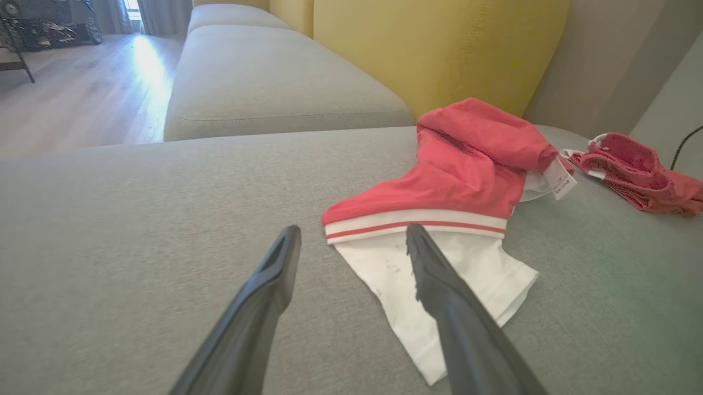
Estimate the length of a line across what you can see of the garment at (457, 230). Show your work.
Physical size ≈ 13.5 cm
Edges: (404, 176), (525, 299)
Size in the image = √((525 − 404)² + (299 − 176)²) = 173 px
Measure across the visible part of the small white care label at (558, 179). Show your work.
Physical size ≈ 2.8 cm
Edges: (548, 167), (568, 192)
Size in the image = √((568 − 548)² + (192 − 167)²) = 32 px
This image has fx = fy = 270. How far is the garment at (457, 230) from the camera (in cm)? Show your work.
Distance from the camera = focal length × physical size / size in the image = 270 × 13.5 / 173 = 21.1 cm
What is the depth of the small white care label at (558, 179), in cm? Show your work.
Distance from the camera = focal length × physical size / size in the image = 270 × 2.8 / 32 = 23.6 cm
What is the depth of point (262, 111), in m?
0.541
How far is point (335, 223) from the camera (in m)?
0.221
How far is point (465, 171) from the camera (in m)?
0.249
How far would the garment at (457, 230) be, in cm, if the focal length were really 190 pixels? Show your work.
Distance from the camera = focal length × physical size / size in the image = 190 × 13.5 / 173 = 14.8 cm
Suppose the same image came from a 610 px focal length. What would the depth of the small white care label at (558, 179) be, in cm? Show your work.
Distance from the camera = focal length × physical size / size in the image = 610 × 2.8 / 32 = 53.4 cm
